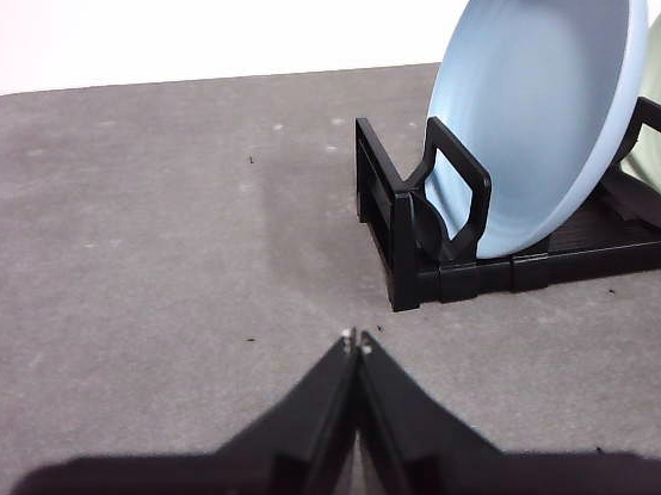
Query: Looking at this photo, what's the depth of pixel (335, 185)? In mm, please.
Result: 451 mm
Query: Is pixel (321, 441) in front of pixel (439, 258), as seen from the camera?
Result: Yes
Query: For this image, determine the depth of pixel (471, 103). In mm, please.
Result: 387 mm
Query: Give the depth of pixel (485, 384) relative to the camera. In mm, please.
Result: 269 mm
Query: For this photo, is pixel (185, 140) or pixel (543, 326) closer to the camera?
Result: Pixel (543, 326)
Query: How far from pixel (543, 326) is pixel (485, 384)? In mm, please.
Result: 58 mm
